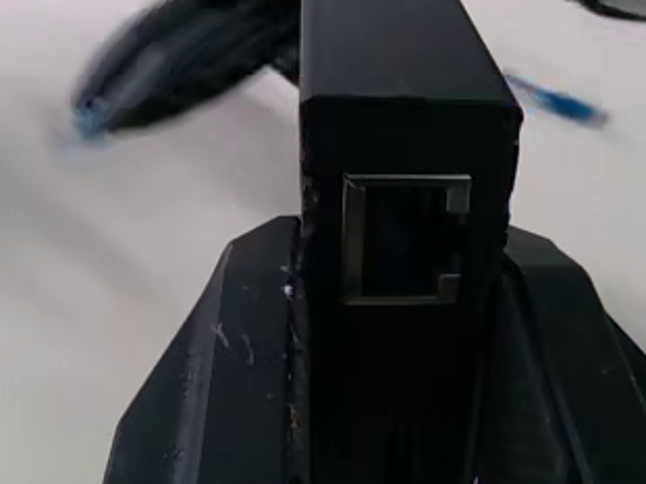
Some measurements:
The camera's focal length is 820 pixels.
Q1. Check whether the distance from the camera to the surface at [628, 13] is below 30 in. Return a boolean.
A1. true

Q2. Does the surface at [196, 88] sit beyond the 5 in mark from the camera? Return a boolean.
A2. true

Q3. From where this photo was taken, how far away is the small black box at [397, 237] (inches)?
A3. 3.1 in

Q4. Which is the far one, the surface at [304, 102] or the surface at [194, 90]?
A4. the surface at [194, 90]

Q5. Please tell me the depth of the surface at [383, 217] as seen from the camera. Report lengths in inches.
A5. 3.0 in

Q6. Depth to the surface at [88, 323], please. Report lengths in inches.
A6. 9.4 in

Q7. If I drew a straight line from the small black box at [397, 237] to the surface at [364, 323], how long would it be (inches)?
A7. 0.4 in

